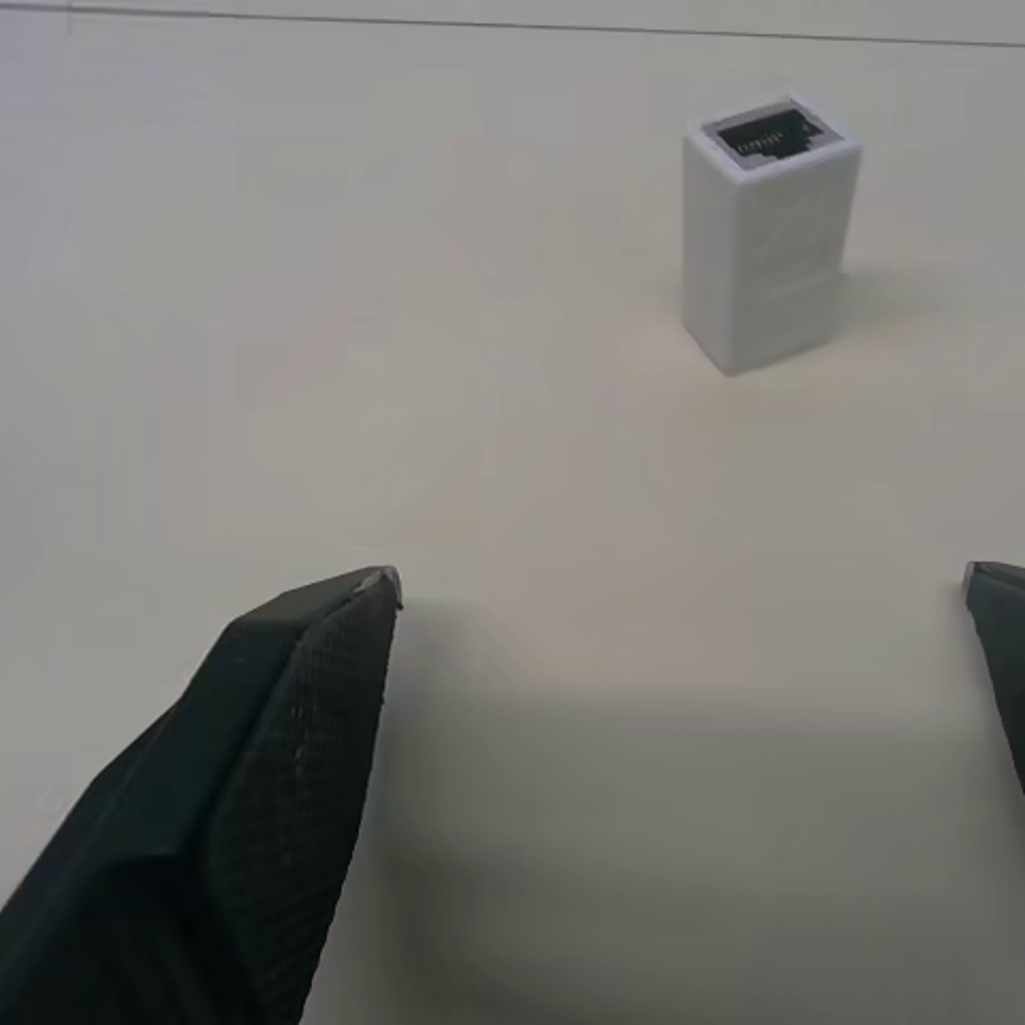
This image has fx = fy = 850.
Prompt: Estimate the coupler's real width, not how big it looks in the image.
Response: 0.9 in

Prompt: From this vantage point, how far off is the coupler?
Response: 4.5 in

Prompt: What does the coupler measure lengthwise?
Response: 1.5 in

